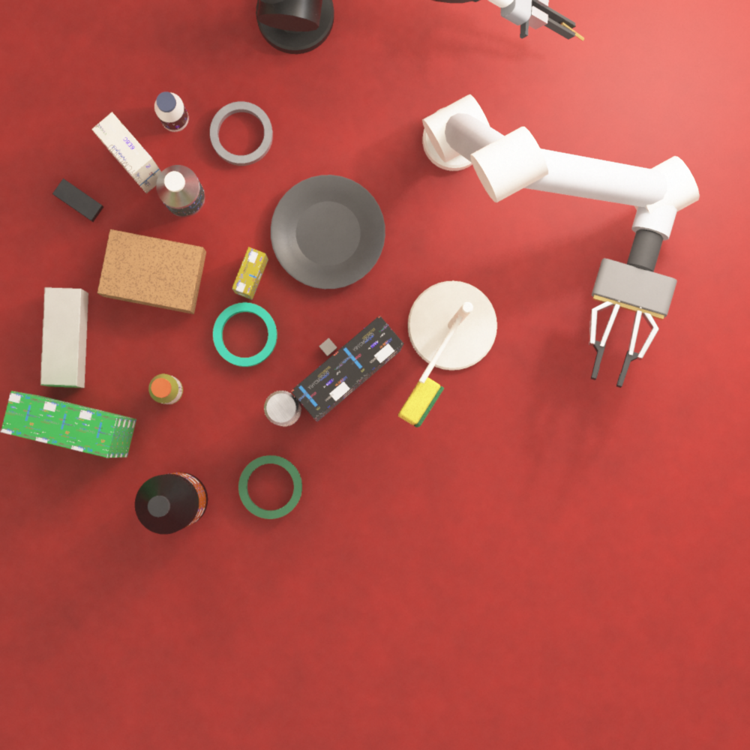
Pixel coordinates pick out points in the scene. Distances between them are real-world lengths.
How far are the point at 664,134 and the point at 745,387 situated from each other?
434 millimetres

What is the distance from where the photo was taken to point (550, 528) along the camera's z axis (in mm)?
2660

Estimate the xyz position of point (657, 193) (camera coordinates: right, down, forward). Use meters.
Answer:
(0.427, -0.274, 2.487)

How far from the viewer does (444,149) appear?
255.2cm

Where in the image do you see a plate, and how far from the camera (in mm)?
(328, 232), 2671 mm

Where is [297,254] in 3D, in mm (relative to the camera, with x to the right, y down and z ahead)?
(-126, -195, 2665)

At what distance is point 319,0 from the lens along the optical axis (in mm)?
2514

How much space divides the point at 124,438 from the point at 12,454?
21.3cm

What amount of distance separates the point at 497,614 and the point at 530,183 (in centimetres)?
73.8

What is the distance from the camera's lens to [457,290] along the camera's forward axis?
2.660 m

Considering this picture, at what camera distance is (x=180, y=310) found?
2.646 m

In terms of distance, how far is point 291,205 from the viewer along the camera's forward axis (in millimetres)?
2662

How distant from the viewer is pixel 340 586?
2651 mm

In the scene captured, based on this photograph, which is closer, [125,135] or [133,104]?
[125,135]

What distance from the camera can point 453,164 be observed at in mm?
2648

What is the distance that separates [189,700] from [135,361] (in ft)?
1.811

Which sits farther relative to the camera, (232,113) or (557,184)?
(232,113)

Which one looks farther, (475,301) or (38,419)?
(475,301)

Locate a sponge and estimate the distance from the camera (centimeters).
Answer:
[421, 402], 237.7 centimeters
